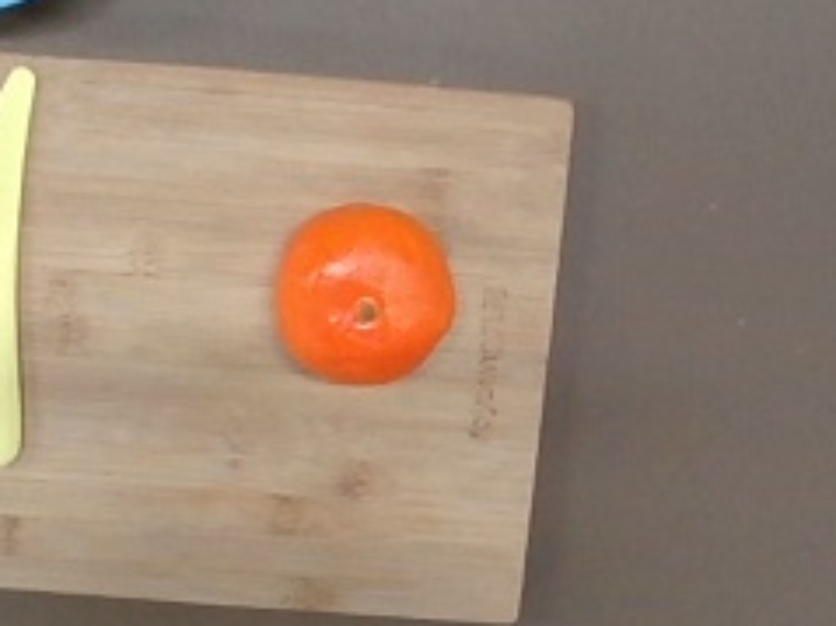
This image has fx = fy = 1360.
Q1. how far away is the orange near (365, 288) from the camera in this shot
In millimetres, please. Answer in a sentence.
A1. The orange near (365, 288) sits 535 millimetres from the camera.

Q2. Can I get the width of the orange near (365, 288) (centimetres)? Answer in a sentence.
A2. The orange near (365, 288) is roughly 7.0 centimetres across.

